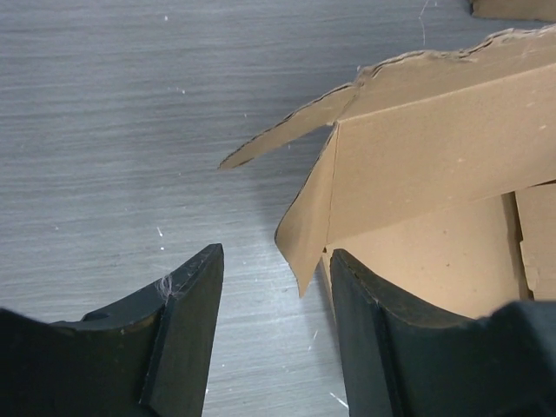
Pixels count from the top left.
Now determine: the point at (324, 366) or the point at (54, 81), which is farther from the camera?
=> The point at (324, 366)
How much distance separates the camera from the point at (196, 135)?
=> 34.7 centimetres
In this picture, how far from the camera is the point at (66, 151)?
=> 33.2 centimetres
does the point at (345, 262) sit closer to the lens than the point at (138, 359) does
=> No
Can you measure the point at (103, 296) to the point at (345, 262)?
=> 31.6 centimetres
I want to know how far the point at (66, 151) is from the point at (324, 366).
=> 35.7 centimetres
